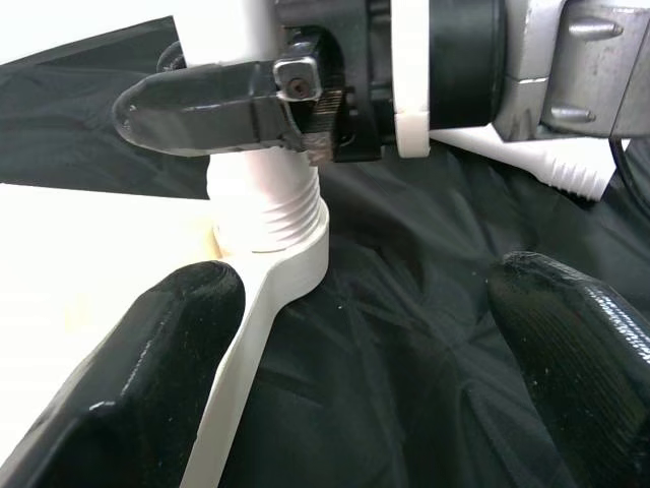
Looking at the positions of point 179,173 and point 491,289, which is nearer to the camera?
point 491,289

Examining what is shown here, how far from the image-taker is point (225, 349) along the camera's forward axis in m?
0.092

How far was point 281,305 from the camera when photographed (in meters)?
0.221

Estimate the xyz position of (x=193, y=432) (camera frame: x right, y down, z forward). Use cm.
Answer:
(-2.5, 3.4, 7.5)

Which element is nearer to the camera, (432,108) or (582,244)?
(432,108)

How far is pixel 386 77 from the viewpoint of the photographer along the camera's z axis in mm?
111

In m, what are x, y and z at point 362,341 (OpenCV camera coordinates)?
(0.015, 0.048, 0.207)

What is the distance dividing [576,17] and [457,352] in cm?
14.6

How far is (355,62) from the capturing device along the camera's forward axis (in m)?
0.109

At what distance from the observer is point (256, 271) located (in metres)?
0.197

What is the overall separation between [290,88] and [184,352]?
0.070 m

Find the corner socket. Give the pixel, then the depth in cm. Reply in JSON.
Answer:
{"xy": [275, 255], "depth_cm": 20.3}

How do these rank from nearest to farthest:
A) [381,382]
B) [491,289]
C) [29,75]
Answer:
1. [491,289]
2. [381,382]
3. [29,75]

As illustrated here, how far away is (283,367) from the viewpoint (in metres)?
0.199

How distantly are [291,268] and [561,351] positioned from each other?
150mm

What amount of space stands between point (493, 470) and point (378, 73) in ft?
0.508

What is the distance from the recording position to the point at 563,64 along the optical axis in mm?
100

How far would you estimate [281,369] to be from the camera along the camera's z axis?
0.198 m
